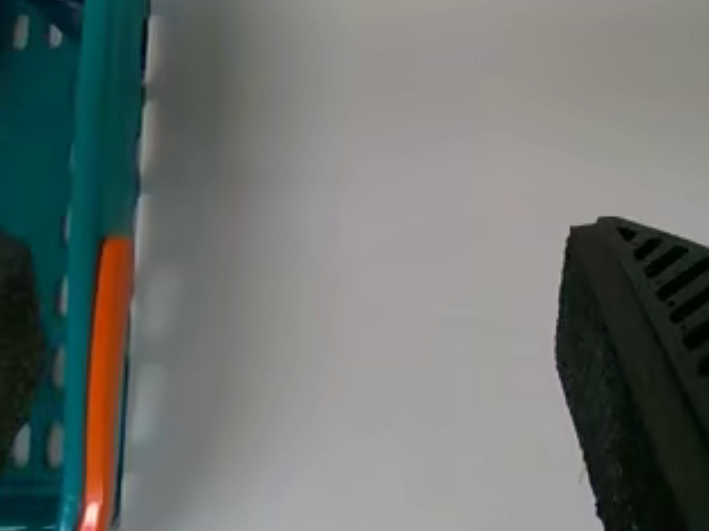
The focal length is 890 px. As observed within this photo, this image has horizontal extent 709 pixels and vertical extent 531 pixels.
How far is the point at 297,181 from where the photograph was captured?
0.309 meters

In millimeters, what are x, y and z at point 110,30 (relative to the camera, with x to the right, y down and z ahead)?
(-72, -69, 255)

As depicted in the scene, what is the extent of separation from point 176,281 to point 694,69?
0.633ft

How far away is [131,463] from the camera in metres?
0.302

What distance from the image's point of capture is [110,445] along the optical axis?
0.797 feet

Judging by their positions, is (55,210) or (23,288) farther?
(55,210)

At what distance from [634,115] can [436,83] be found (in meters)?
0.069

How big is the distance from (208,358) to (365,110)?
0.331 ft

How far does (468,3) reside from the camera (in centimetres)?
31.1

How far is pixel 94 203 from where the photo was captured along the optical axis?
24.6 centimetres

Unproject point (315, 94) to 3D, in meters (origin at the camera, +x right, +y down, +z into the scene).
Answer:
(-0.014, -0.061, 0.313)

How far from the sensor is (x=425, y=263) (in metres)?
0.301

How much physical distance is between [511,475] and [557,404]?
0.087ft

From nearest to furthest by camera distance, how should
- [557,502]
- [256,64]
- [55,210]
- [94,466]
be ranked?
1. [94,466]
2. [557,502]
3. [256,64]
4. [55,210]

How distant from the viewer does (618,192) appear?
297mm

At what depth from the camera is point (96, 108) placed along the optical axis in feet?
0.812

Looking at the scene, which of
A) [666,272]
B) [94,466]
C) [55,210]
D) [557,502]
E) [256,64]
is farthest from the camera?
[55,210]

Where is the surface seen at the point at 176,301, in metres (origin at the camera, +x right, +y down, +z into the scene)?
(-0.061, 0.012, 0.308)

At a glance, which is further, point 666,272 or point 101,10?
point 101,10

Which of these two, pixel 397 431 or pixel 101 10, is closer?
pixel 101 10

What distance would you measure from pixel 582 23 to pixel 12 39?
32.4 cm

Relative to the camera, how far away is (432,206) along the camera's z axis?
0.303 meters

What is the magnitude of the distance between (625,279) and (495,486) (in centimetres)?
19.7
